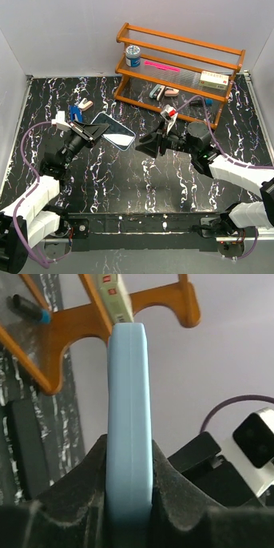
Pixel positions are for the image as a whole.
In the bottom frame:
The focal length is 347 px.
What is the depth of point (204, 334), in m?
0.84
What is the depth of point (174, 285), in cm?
64.1
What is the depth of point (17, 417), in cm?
50.4
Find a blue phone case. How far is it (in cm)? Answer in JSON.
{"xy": [129, 391], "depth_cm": 10.7}
